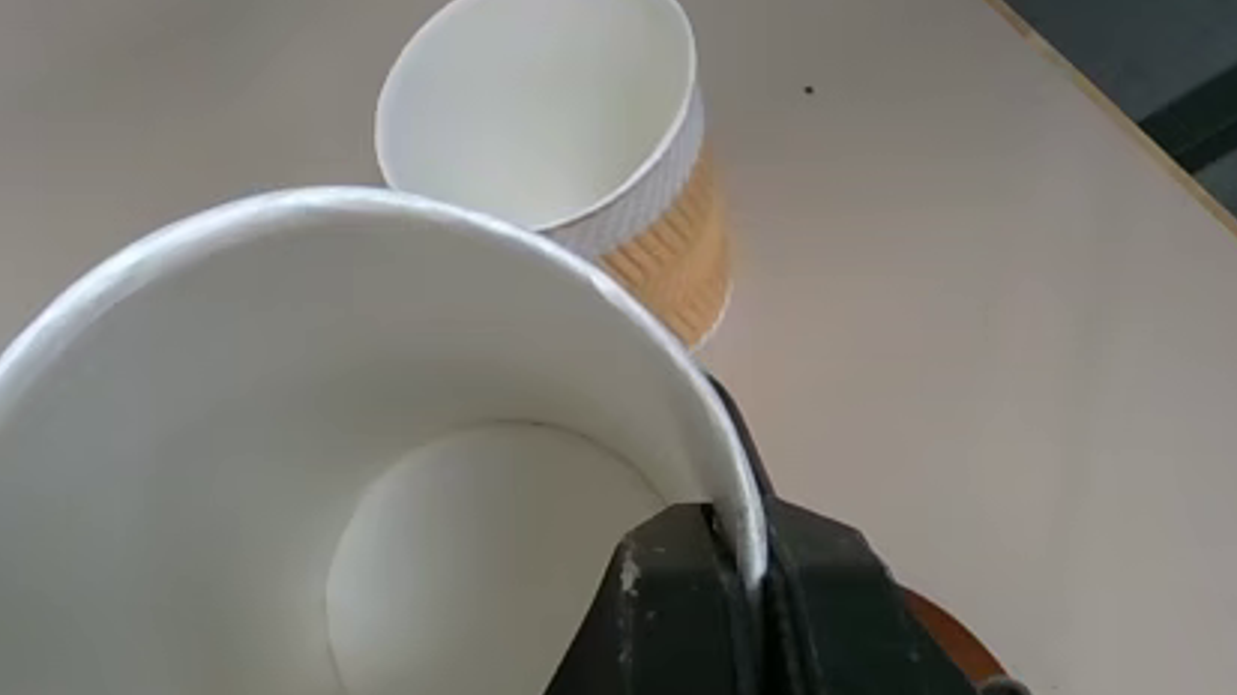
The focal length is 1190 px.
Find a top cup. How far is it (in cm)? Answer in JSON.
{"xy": [543, 109], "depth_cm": 26.1}
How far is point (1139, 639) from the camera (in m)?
0.251
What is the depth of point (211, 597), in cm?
13.2
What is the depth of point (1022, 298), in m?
0.286
